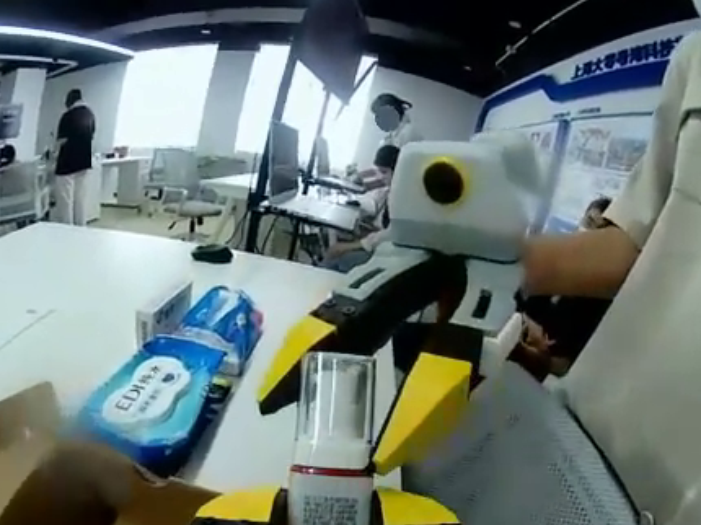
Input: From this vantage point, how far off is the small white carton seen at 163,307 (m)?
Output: about 0.398 m
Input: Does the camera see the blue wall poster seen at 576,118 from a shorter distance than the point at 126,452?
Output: no
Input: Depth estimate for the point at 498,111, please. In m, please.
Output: about 3.394 m
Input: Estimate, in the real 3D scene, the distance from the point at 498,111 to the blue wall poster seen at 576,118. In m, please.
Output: about 1.642 m
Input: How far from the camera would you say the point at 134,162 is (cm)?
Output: about 371.8 cm
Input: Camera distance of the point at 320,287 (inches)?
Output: about 28.9 in
